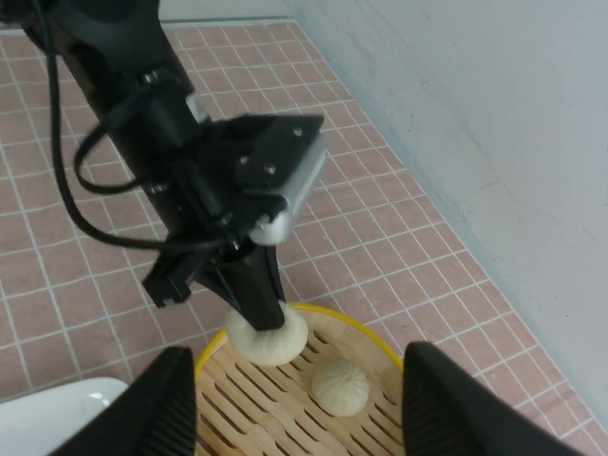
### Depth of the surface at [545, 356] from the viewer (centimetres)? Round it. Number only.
69

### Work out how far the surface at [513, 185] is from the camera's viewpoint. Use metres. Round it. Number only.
0.70

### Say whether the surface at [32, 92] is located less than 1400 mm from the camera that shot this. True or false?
true

